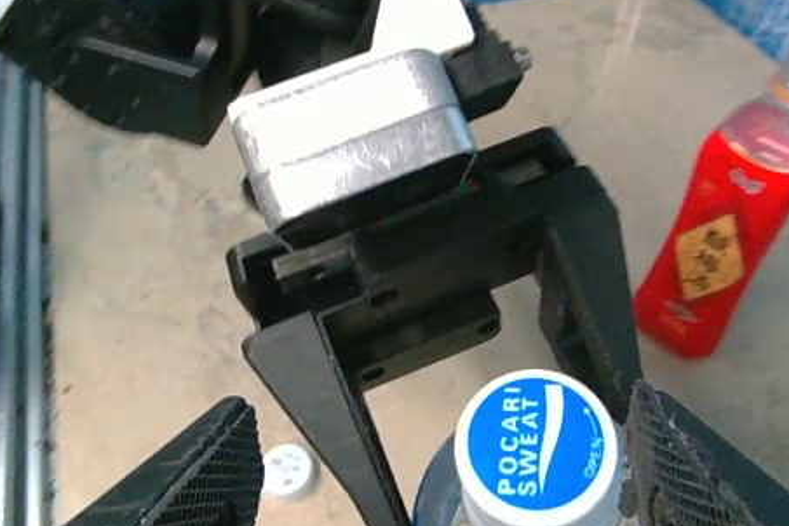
Question: If the blue-topped white cap at column 539, row 457 swapped spots with whatever lies at the centre of the frame, would the centre item head right or left?
[A] left
[B] right
Answer: B

Question: Were this image turned on its side counterclockwise, would the red bottle at column 763, row 157 be shown above or below the blue-topped white cap at column 539, row 457?
[A] below
[B] above
Answer: B

Question: Suppose the wrist-camera picture is spun 180 degrees. Of the red bottle at column 763, row 157 or the blue-topped white cap at column 539, row 457, which ends up closer to the image's bottom?
[A] the red bottle
[B] the blue-topped white cap
Answer: A

